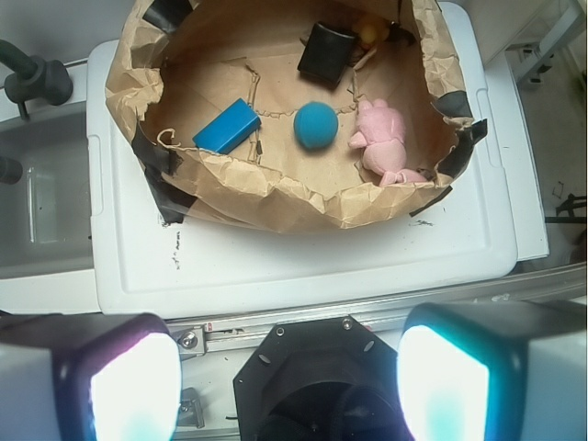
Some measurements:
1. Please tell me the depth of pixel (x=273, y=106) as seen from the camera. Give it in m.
The depth is 0.314 m.
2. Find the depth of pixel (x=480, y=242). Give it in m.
Its depth is about 0.318 m.
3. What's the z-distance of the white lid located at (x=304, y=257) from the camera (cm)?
31.6 cm, roughly.
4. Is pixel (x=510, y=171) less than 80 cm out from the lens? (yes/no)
Yes.
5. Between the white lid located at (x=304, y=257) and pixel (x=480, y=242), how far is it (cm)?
Approximately 19.3 cm.
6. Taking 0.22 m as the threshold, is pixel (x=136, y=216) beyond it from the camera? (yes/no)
Yes.
